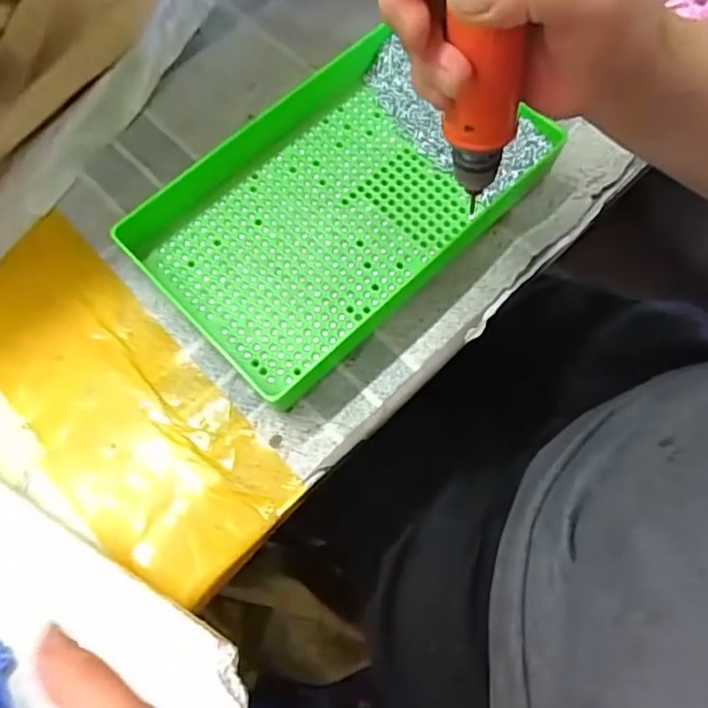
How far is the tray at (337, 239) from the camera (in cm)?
39.3
